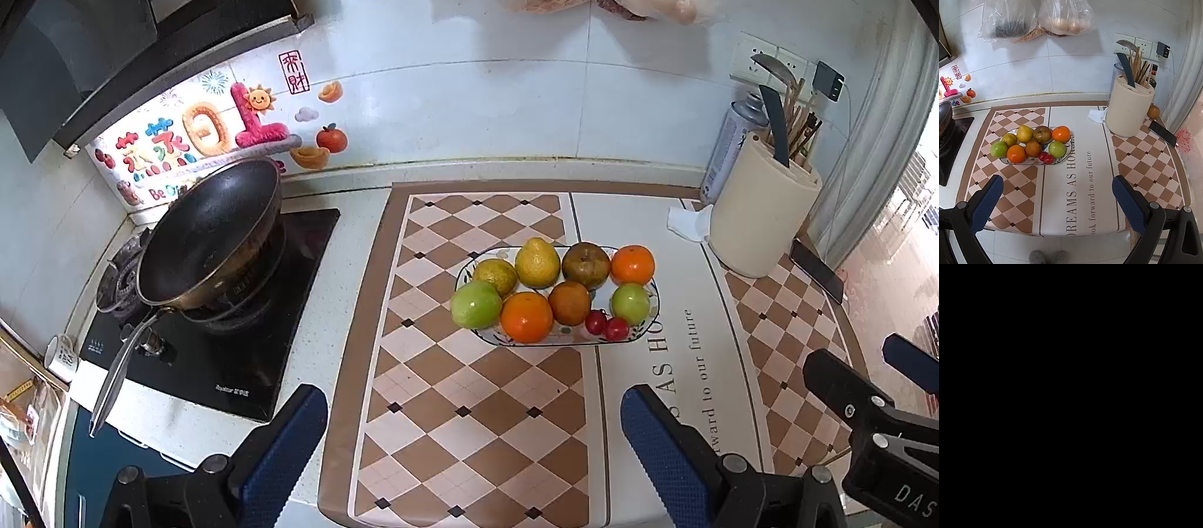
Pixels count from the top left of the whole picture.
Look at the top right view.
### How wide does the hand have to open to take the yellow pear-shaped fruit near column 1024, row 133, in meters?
0.057

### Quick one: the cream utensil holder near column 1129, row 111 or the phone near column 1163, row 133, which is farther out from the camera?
phone

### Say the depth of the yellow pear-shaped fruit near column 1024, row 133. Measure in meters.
0.458

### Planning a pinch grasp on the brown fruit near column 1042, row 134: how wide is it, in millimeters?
64

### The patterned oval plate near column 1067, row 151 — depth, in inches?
17.5

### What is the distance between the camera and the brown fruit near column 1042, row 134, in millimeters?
449

